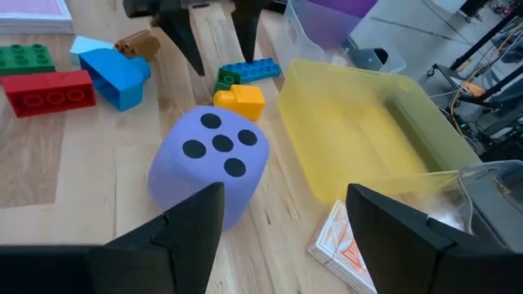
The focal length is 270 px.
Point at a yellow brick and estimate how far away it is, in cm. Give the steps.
Position in the image: (242, 100)
Edges: (221, 90), (263, 107)
Size in pixels = sqrt((263 - 221)**2 + (107 - 90)**2) = 45 px
Actual size ~ 5.5 cm
Distance from the camera = focal length * actual size / size in pixels = 270 * 5.5 / 45 = 33.0 cm
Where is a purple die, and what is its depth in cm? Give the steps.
Position in the image: (213, 151)
Edges: (162, 144), (256, 186)
Size in pixels = sqrt((256 - 162)**2 + (186 - 144)**2) = 103 px
Actual size ~ 7.5 cm
Distance from the camera = focal length * actual size / size in pixels = 270 * 7.5 / 103 = 19.7 cm
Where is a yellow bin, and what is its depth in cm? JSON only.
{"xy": [371, 131], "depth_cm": 43.1}
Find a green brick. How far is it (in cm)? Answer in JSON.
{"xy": [24, 60], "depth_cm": 25.2}
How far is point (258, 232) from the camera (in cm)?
25.9
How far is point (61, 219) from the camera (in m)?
0.206
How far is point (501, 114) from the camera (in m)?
2.816
